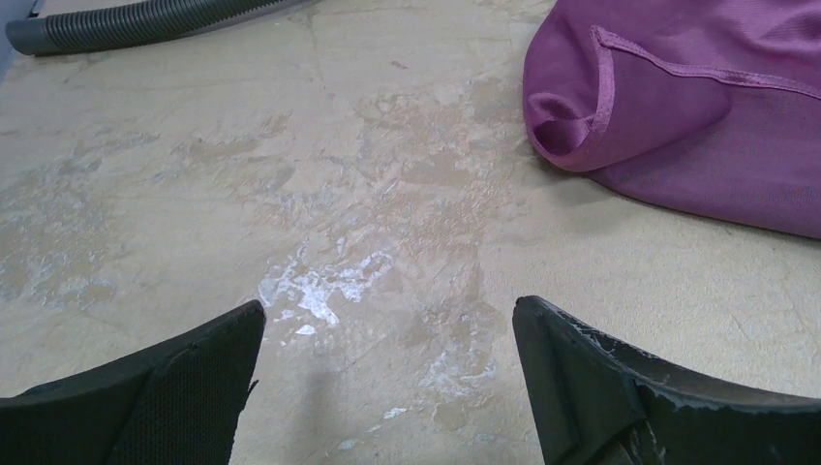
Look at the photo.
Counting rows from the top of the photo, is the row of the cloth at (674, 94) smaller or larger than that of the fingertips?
smaller

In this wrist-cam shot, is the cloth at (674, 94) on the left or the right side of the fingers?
right

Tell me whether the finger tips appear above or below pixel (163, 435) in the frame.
above

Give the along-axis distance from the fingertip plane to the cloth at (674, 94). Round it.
10cm

